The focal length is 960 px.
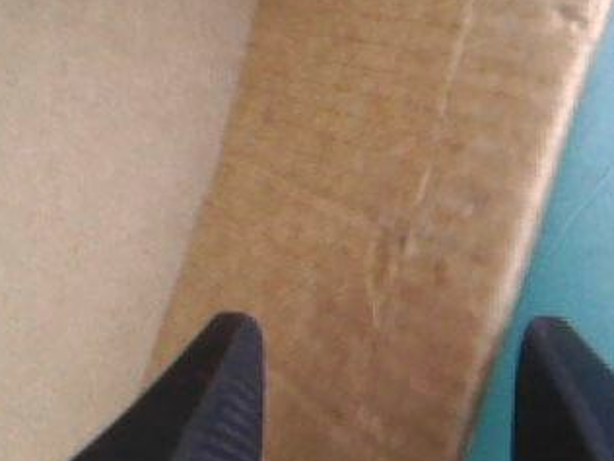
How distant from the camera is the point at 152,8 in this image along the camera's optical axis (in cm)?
25.6

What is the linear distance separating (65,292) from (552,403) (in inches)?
7.16

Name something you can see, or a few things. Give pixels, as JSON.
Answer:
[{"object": "upright wall panel", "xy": [436, 100]}]

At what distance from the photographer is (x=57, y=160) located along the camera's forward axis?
261 mm

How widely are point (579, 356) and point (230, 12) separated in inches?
6.69

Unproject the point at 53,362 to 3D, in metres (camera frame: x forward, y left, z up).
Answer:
(0.259, 0.065, -0.033)

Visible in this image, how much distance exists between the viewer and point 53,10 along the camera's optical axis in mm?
263

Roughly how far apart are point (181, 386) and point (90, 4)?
7.25 inches

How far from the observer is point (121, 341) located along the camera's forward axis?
25.5cm

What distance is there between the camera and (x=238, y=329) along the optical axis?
11.3 centimetres

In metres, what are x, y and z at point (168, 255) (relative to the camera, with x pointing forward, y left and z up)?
(0.253, 0.036, -0.006)

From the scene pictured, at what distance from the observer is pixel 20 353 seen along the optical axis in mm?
261

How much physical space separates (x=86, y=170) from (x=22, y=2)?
5.1cm

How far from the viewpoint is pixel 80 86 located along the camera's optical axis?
26.0 centimetres

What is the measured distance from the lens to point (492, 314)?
0.125 metres
